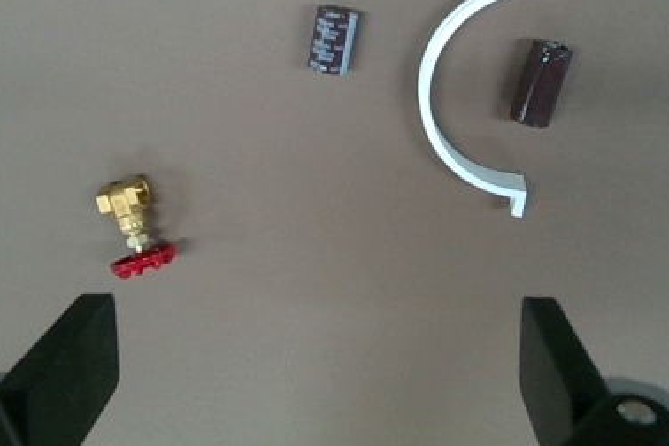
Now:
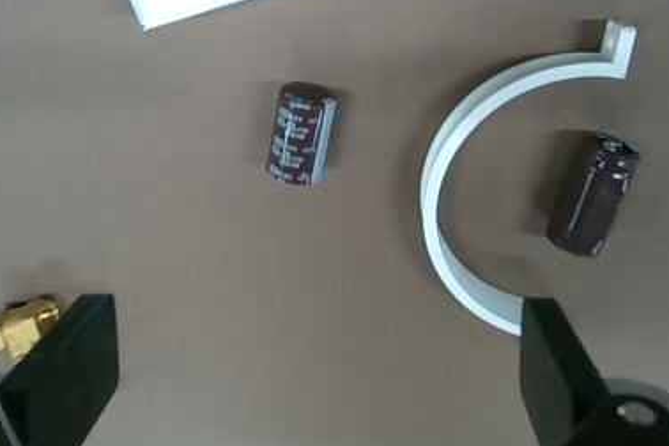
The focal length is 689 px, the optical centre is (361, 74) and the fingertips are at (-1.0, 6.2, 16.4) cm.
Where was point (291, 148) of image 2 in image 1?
[326, 46]
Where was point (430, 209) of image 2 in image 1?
[425, 98]
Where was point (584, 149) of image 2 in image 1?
[534, 51]
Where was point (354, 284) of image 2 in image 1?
[371, 158]
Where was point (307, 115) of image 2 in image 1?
[337, 22]
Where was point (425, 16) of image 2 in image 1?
out of view
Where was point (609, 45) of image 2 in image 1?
out of view
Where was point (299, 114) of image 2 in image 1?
[332, 21]
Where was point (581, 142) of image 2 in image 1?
[531, 46]
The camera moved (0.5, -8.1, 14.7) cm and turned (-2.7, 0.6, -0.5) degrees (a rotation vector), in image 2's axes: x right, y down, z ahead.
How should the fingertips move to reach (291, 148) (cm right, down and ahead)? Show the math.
Same point in image 1: (326, 46)
Lens distortion: small
With the camera's turn undone = (326, 46) rotated by (2.7, -0.6, 0.5) degrees = (319, 13)
Shift in y = 13 - 148 = -135 px
Pixels from centre = 13 - 74 = -61 px
Depth = (focal length × move down - pixels from centre × move ahead) / shift = (689 × (-8.1) - (-61) × 14.7) / (-135) = (-5580.9 - (-896.7)) / (-135) = -4684.2 / (-135) = 34.7 cm
Right of the camera = (x - centre x) × depth / focal length = (291 - 361) × 34.7 / 689 = -3.5 cm
Down from the camera = (y - centre y) × depth / focal length = (148 - 74) × 34.7 / 689 = 3.7 cm
Offset = (right, down, depth) - fingertips = (-3.5, 3.7, 34.7) - (-1.0, 6.2, 16.4) = (-2.5, -2.5, 18.3) cm
Between the fingers? no
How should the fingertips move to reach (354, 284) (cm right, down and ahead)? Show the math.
Same point in image 1: (371, 158)
Lens distortion: small
With the camera's turn undone = (371, 158) rotated by (2.7, -0.6, 0.5) degrees = (363, 125)
Shift in y = 125 - 284 = -159 px
Pixels from centre = 125 - 74 = 51 px
Depth = (focal length × move down - pixels from centre × move ahead) / shift = (689 × (-8.1) - 51 × 14.7) / (-159) = (-5580.9 - 749.7) / (-159) = -6330.6 / (-159) = 39.8 cm
Right of the camera = (x - centre x) × depth / focal length = (354 - 361) × 39.8 / 689 = -0.4 cm
Down from the camera = (y - centre y) × depth / focal length = (284 - 74) × 39.8 / 689 = 12.1 cm
Offset = (right, down, depth) - fingertips = (-0.4, 12.1, 39.8) - (-1.0, 6.2, 16.4) = (0.6, 5.9, 23.4) cm
Between the fingers? no
